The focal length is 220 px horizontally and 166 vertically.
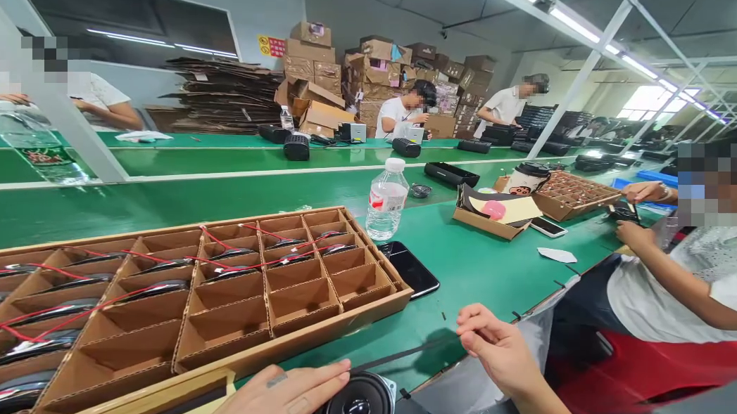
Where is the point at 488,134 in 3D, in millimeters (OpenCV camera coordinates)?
(1061, -855, 1816)

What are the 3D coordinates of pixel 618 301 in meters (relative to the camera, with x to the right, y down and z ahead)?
(0.707, 0.358, 0.524)

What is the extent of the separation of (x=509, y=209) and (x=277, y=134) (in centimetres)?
115.3

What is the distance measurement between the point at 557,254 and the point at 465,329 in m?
0.408

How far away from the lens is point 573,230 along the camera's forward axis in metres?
0.572

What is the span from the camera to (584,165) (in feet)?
4.363

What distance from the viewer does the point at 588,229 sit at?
0.594 meters

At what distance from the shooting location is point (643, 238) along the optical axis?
0.466 m

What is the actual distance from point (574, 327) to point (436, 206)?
0.696 meters

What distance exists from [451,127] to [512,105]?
2433mm

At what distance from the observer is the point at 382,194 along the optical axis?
15.13 inches

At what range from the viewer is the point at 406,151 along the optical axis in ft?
3.709

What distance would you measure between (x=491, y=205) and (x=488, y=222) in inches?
3.33

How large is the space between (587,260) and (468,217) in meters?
0.299

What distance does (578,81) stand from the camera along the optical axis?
1089mm

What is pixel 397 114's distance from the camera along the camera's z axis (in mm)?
1791

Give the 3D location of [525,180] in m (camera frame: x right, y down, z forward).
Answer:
(0.449, -0.102, 0.573)

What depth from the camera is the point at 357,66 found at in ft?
10.714
